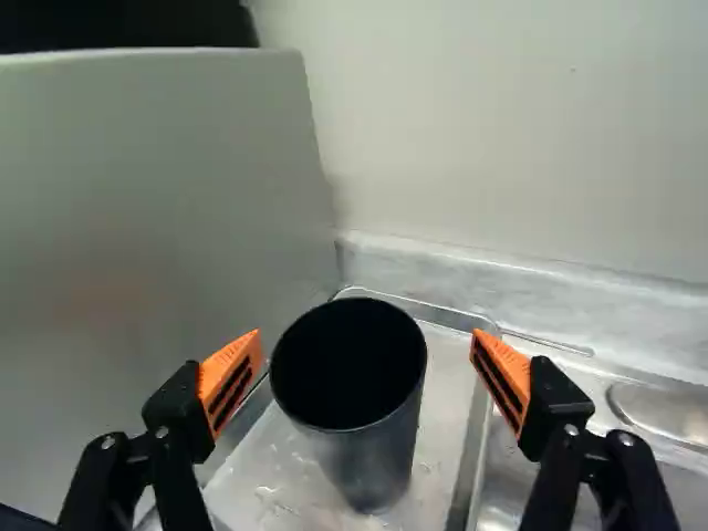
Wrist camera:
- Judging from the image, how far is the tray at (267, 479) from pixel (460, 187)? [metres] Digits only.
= 0.380
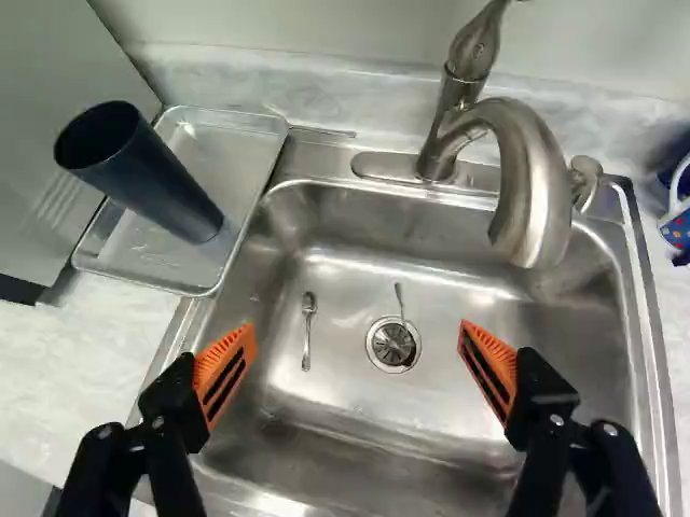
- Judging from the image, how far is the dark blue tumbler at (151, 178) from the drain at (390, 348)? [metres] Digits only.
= 0.475
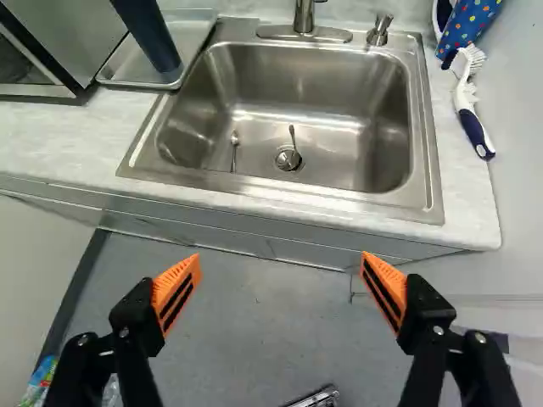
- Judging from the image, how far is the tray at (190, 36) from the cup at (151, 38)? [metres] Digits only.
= 0.173
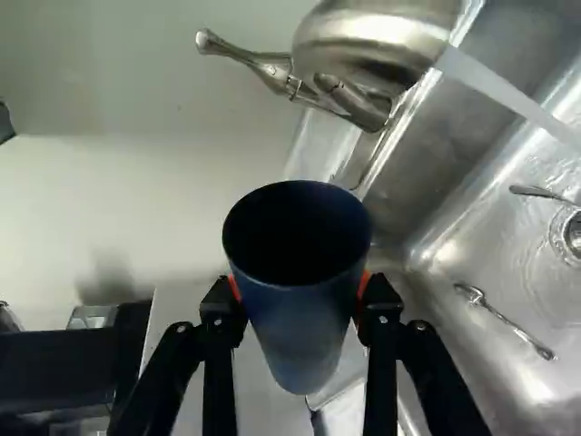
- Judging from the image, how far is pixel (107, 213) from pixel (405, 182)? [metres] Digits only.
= 0.577
